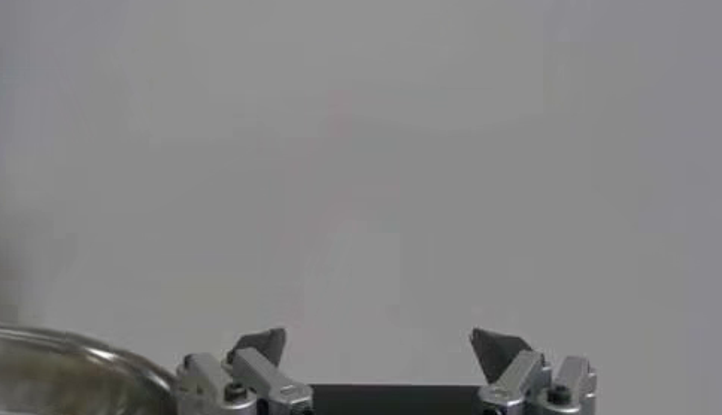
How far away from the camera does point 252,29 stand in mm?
655

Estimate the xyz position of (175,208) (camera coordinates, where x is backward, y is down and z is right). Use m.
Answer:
(-0.678, 0.002, -0.256)

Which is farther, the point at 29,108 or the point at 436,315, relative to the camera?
the point at 29,108

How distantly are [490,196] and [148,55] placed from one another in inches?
23.16

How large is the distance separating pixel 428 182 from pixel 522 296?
13.9 centimetres

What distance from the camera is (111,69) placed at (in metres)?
0.81

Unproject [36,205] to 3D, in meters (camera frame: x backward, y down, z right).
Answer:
(-0.857, -0.003, -0.569)

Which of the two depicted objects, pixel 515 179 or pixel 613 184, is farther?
pixel 515 179

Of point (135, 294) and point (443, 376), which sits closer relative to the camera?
point (443, 376)

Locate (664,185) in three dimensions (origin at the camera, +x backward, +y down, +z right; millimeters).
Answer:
(-392, -17, 240)

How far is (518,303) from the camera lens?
0.42m

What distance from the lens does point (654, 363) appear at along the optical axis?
0.37 metres

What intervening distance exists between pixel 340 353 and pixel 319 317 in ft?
0.15

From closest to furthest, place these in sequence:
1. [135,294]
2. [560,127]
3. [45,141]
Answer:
1. [560,127]
2. [135,294]
3. [45,141]

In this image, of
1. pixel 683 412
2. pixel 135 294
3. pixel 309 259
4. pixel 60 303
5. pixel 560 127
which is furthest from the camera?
pixel 60 303

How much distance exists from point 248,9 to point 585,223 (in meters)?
0.51

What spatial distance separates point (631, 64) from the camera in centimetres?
41.5

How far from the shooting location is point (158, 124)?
0.73 metres

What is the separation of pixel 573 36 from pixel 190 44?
0.52 meters

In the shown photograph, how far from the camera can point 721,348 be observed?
0.36 metres

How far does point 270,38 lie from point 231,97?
92mm

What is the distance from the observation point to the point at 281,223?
1.889 ft

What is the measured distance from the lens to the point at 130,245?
717mm
